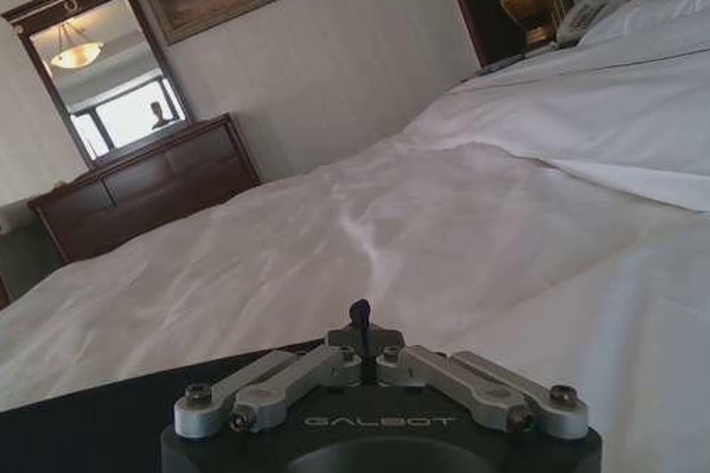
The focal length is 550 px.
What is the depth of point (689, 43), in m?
0.619
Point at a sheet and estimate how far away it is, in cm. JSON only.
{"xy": [571, 223], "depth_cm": 45.2}
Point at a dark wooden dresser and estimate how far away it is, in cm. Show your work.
Position in the image: (191, 171)
Edges: (50, 234), (244, 147)
Size in the image = √((244 − 50)² + (234 − 147)²) = 213 px
Actual size ≈ 113.6 cm
Depth = focal length × actual size / size in the image = 550 × 113.6 / 213 = 293.3 cm
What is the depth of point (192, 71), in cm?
329.9
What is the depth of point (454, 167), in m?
0.761
